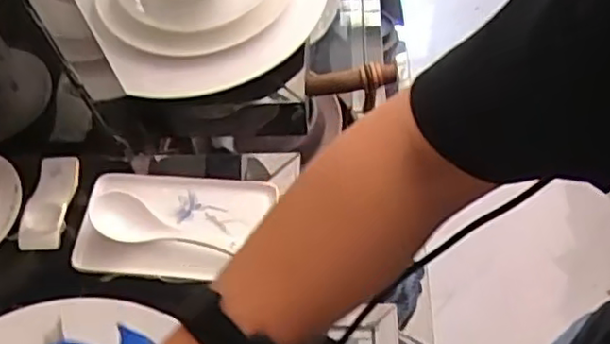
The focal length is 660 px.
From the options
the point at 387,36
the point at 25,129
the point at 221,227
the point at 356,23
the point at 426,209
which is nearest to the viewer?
the point at 426,209

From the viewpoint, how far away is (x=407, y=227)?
1.181ft

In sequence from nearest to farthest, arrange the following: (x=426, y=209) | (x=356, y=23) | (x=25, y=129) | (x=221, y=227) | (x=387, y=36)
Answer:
(x=426, y=209), (x=221, y=227), (x=25, y=129), (x=356, y=23), (x=387, y=36)

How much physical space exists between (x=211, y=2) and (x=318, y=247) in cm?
32.3

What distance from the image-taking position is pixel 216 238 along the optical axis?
1.633 feet

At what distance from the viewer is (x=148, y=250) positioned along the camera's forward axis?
1.617 ft

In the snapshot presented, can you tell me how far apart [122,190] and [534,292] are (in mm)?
1223

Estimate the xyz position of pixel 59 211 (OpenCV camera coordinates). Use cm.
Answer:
(-19.4, 3.1, 52.2)

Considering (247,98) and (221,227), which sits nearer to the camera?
(221,227)

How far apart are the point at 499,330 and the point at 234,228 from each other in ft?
3.844

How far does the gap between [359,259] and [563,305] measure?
1.340 m

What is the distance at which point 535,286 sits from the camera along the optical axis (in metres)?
1.506

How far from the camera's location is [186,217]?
1.698 ft

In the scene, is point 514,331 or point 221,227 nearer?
point 221,227

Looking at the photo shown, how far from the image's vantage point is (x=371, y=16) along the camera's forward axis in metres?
1.547

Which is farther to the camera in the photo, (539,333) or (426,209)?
(539,333)

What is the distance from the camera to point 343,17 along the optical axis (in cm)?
141.4

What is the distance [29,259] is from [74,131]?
109mm

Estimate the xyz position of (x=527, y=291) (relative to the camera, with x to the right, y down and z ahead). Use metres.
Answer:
(0.507, 0.272, 1.509)

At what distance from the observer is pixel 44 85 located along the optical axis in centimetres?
57.8

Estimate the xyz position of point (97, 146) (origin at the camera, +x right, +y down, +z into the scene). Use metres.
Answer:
(-0.174, -0.022, 0.552)

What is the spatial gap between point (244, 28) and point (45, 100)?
0.185 m

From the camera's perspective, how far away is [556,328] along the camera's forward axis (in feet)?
5.061
